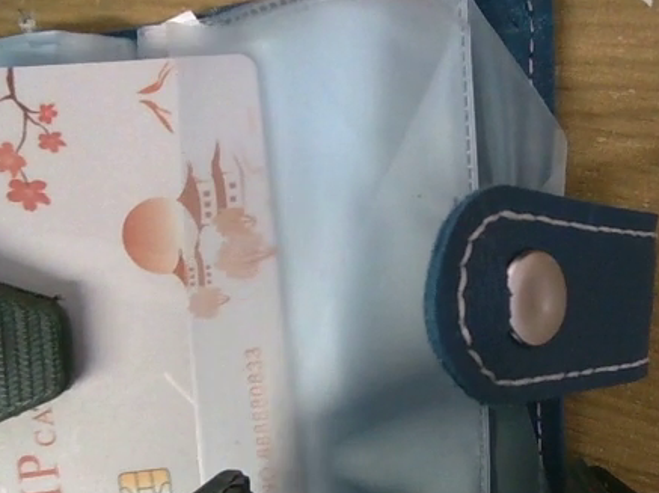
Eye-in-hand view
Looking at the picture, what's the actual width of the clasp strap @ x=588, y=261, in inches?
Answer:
1
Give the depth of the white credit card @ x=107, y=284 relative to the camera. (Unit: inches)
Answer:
4
